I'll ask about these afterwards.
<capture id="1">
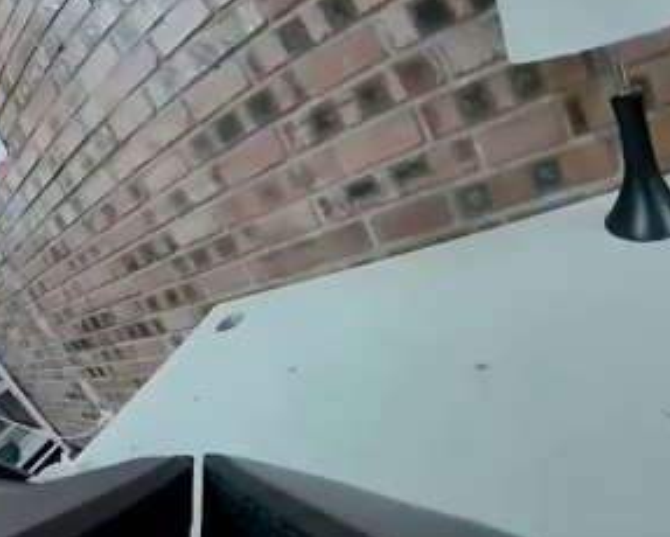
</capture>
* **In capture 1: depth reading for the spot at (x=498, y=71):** 16.9 in
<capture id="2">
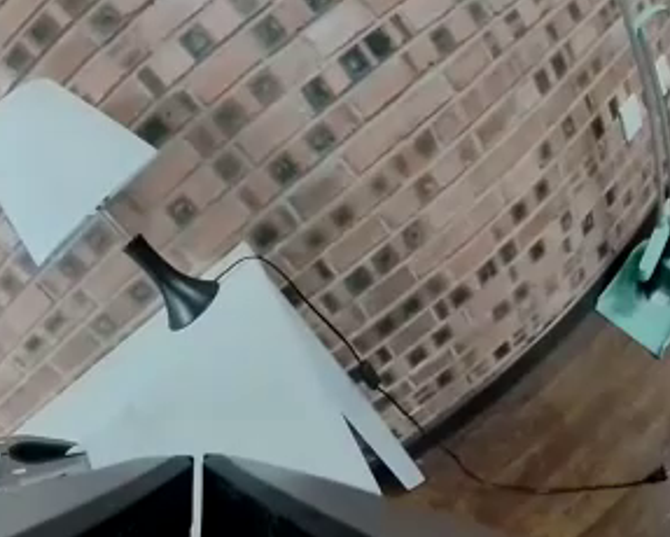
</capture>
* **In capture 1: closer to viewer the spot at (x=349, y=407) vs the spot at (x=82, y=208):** The spot at (x=349, y=407)
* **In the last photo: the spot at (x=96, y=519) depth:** 2.0 in
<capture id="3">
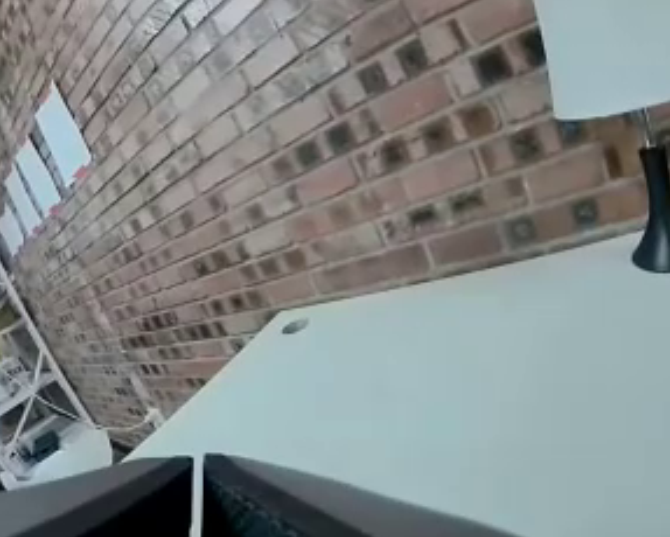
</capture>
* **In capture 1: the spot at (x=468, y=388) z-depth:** 11.4 in
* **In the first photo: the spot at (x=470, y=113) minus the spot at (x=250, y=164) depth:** -3.7 in
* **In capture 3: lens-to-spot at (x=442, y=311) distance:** 21.4 in
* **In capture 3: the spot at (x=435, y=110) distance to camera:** 21.8 in
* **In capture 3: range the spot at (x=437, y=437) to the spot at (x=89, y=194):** 44.2 in
